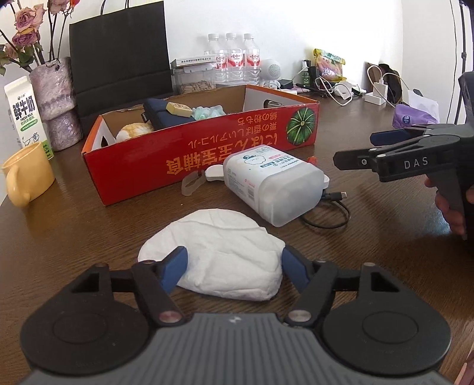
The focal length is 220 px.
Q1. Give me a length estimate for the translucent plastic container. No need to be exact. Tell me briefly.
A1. Roughly 4in.

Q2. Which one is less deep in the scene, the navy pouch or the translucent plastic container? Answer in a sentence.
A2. The translucent plastic container is in front.

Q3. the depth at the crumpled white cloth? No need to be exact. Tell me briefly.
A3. Close to 6in.

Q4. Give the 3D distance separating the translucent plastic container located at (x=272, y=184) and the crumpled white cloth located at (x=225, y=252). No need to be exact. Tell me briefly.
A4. Straight line: 3in.

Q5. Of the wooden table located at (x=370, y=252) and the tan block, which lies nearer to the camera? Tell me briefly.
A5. Should be the wooden table.

